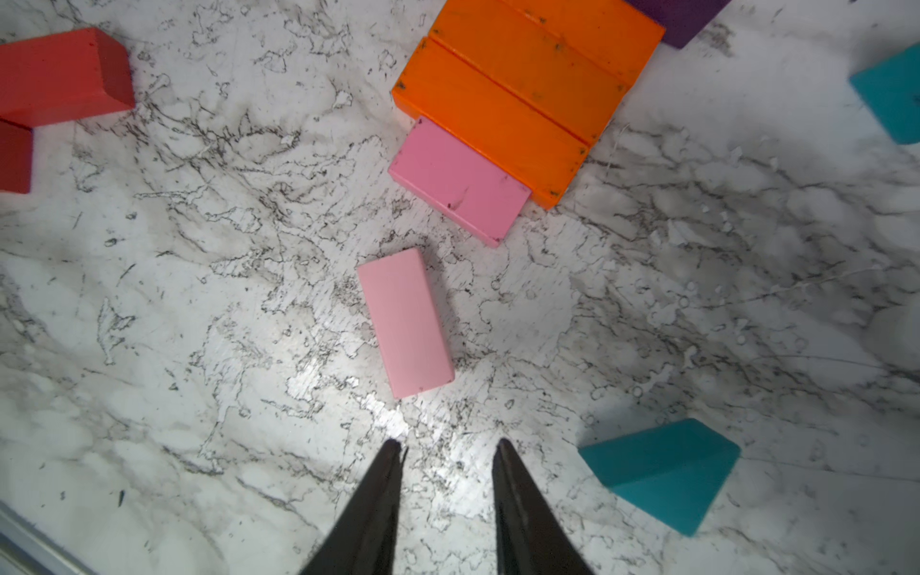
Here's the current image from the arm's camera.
Dragging a cursor across the photo from the right edge to the left edge, which would it pass first, the dark pink bar at (x=460, y=181) or the teal triangle at (x=662, y=473)? the teal triangle
A scanner reads this picture one horizontal line at a time, beginning with the bottom line. Which of the dark pink bar at (x=460, y=181) or the teal triangle at (x=662, y=473) does it reach first? the teal triangle
If objects in the photo were listed from top to bottom, which of the dark pink bar at (x=460, y=181) or the light pink bar at (x=404, y=323) would come earlier? the dark pink bar
On a mirror-reversed display of this view, which side of the teal triangle at (x=662, y=473) would the dark pink bar at (x=460, y=181) show up on, left or right? right
Using top-left origin pixel coordinates, which of the teal triangle at (x=662, y=473) or the light pink bar at (x=404, y=323) has the maximum vertical coordinate? the teal triangle
